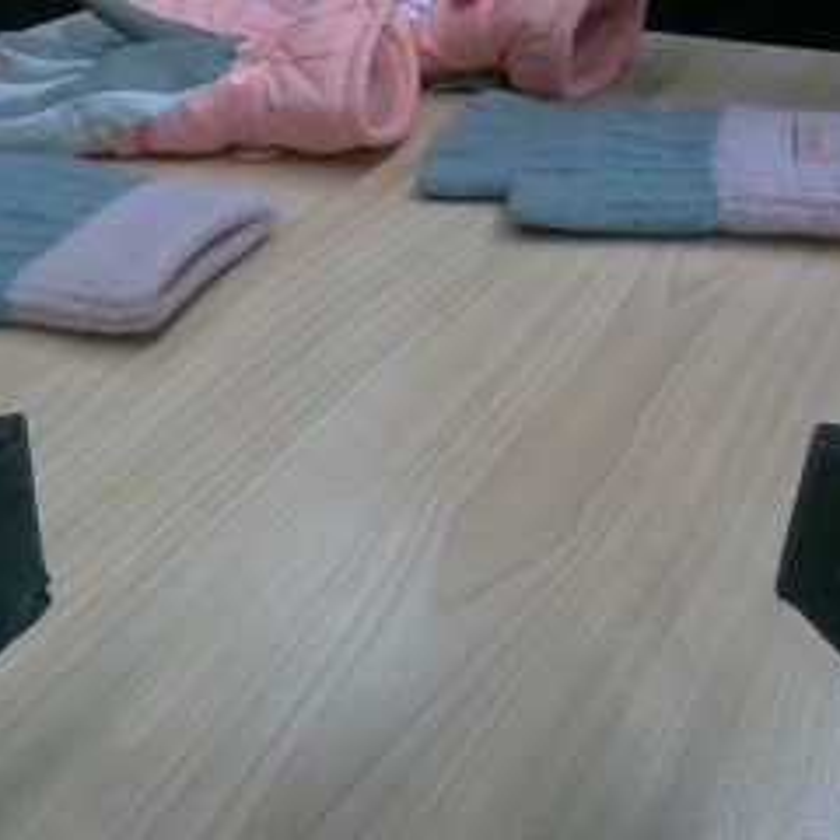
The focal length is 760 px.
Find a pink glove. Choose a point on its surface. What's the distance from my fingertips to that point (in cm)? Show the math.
Where the fingertips would meet: at (404, 471), depth ~ 11.4 cm
Pink glove: at (558, 43), depth ~ 30.1 cm
Ahead = object depth - fingertip depth = 30.1 - 11.4 = 18.7 cm
Right of the fingertips ~ 7.7 cm
Down from the fingertips ~ -15.8 cm
Straight-line distance = sqrt(ahead**2 + right**2 + down**2) = sqrt(18.7**2 + 7.7**2 + (-15.8)**2) = 25.7 cm
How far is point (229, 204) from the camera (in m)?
0.246
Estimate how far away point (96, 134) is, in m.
0.313
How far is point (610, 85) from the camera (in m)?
0.351
